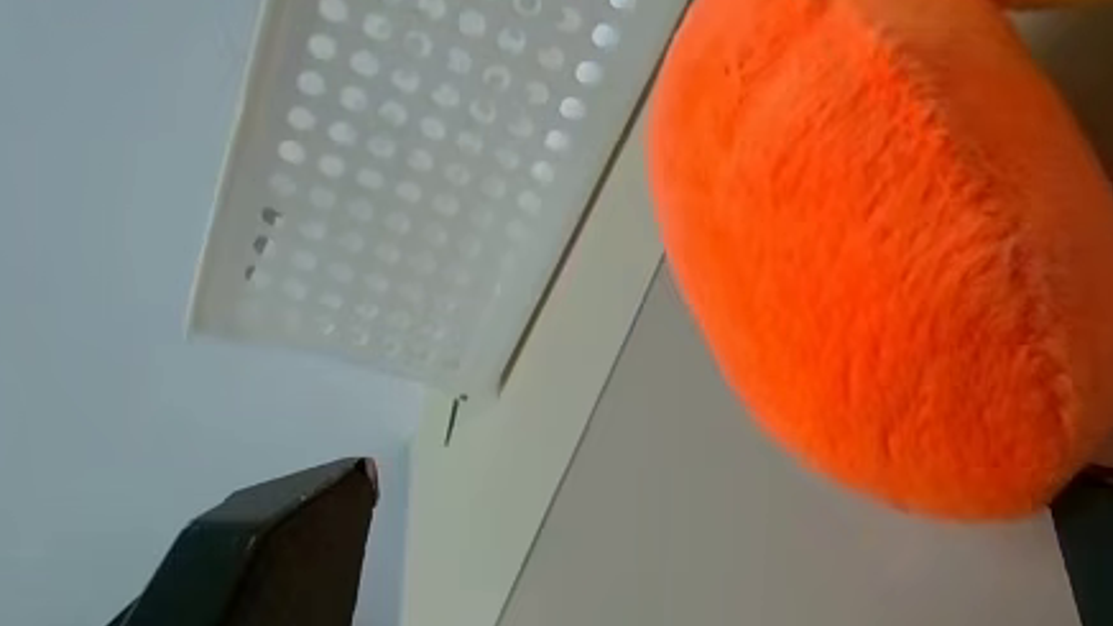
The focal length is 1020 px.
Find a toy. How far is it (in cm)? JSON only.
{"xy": [897, 236], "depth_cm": 9.3}
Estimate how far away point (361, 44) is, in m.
0.358
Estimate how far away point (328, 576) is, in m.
0.088
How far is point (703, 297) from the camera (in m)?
0.124
